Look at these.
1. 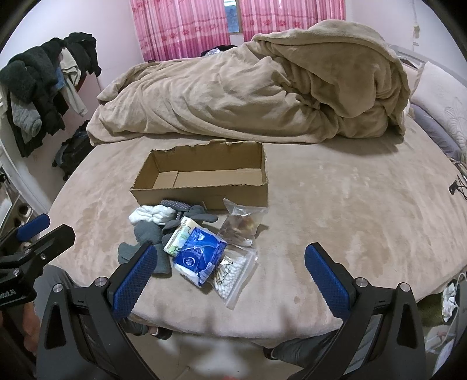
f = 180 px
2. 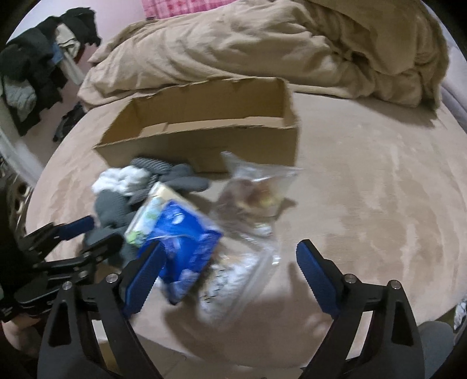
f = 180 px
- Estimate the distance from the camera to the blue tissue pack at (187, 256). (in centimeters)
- Depth: 11.8 cm.
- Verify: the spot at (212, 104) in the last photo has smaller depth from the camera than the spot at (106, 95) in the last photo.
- Yes.
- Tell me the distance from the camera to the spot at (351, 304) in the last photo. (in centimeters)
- Close to 5.1 cm.
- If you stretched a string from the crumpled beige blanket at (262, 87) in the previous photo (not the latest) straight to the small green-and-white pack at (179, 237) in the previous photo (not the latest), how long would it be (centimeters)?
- Around 38.4 cm.
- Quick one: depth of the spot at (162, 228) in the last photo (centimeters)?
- Close to 13.9 cm.
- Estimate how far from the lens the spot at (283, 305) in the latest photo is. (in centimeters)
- 13.3 cm.
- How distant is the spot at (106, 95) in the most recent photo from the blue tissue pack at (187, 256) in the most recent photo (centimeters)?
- roughly 66.7 cm
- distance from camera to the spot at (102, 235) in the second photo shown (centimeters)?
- Looks like 15.4 cm.
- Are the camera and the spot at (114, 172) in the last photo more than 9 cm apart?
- Yes.
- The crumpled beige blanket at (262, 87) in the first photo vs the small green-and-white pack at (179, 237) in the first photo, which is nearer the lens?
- The small green-and-white pack, by the look of it.
